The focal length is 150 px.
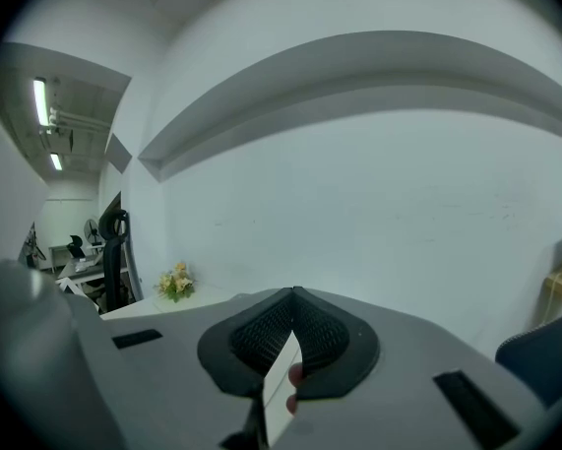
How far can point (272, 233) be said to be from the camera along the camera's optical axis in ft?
1.551

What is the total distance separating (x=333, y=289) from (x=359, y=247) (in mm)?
148

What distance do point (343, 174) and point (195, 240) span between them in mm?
673

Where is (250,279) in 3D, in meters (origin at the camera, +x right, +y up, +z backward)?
(-0.112, -0.198, -0.528)

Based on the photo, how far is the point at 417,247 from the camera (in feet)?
0.974

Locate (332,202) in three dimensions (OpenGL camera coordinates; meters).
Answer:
(0.139, 0.061, -0.385)

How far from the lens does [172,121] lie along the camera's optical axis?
456mm

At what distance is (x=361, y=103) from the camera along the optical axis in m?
0.315

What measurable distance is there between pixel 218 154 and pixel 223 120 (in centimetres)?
15.0

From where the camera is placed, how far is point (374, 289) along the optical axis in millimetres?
354

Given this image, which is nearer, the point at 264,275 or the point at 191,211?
the point at 264,275

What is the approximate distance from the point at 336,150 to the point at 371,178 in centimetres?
12.6

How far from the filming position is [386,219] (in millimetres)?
328

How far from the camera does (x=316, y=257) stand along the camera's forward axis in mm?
418

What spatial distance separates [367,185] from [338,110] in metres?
0.243

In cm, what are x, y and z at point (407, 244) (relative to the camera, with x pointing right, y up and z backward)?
(32.6, -5.6, -30.8)

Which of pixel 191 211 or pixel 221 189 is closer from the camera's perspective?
pixel 221 189

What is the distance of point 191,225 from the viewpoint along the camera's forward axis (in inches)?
25.86

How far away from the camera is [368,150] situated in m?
0.329

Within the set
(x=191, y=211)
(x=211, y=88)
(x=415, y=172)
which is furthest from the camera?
(x=191, y=211)

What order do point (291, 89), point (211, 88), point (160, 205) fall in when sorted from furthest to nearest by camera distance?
point (160, 205), point (291, 89), point (211, 88)

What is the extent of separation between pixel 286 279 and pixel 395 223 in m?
0.356
